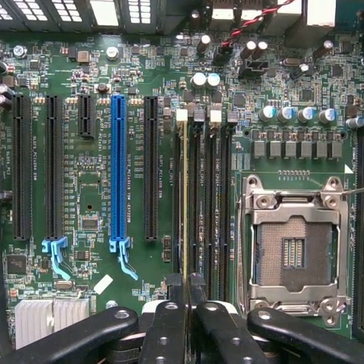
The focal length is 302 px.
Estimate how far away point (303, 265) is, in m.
0.201
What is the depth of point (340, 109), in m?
0.202
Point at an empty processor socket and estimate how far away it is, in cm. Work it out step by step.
Pixel: (297, 249)
Edge pixels: (237, 247), (348, 249)
Size in pixels = √((348 − 237)² + (249 − 247)²) = 111 px
Actual size ≈ 7.7 cm
Depth = focal length × actual size / size in pixels = 302 × 7.7 / 111 = 20.9 cm
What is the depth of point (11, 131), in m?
0.186
